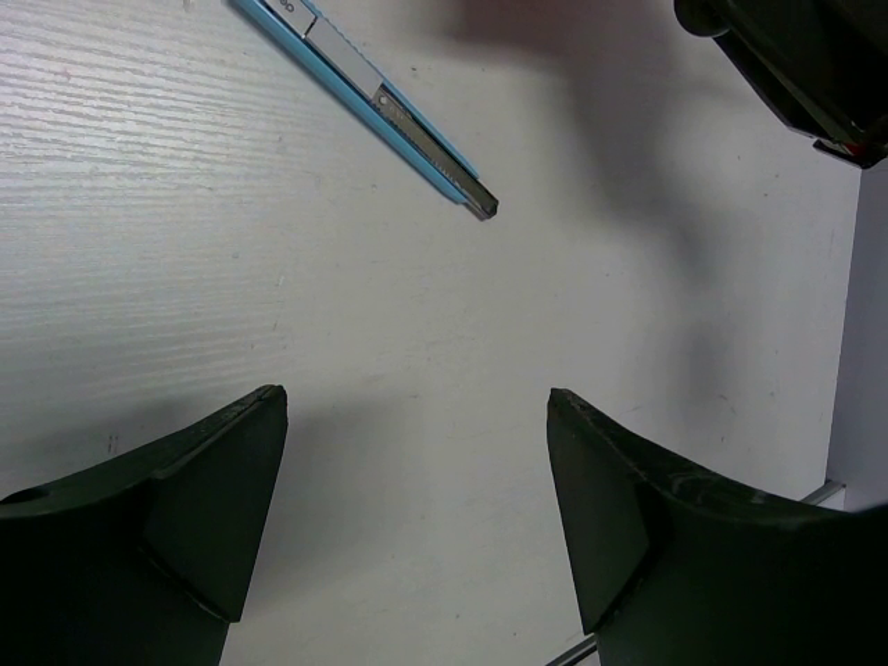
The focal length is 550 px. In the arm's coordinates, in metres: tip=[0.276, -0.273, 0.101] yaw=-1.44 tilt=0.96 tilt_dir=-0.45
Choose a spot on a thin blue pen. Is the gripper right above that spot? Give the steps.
Thin blue pen: at (375, 97)
Spot straight below the gripper: (287, 357)
Gap right in the image ≈ 0.036 m
Gap up in the image ≈ 0.103 m
Image right, in the arm's axes = (cos(yaw), sin(yaw)) = (cos(-1.44), sin(-1.44)) = (0.130, -0.991)
Image up, in the arm's axes = (-sin(yaw), cos(yaw)) = (0.991, 0.130)
Move = gap right × image right + gap up × image up = 0.036 × (0.130, -0.991) + 0.103 × (0.991, 0.130) = (0.107, -0.022) m
New position = tip + move = (0.276, -0.273) + (0.107, -0.022) = (0.383, -0.295) m
Distance to move = √(0.107² + (-0.022)²) = 0.109 m
Lined up (within 0.02 m)? 0.109 ≥ 0.02, so no
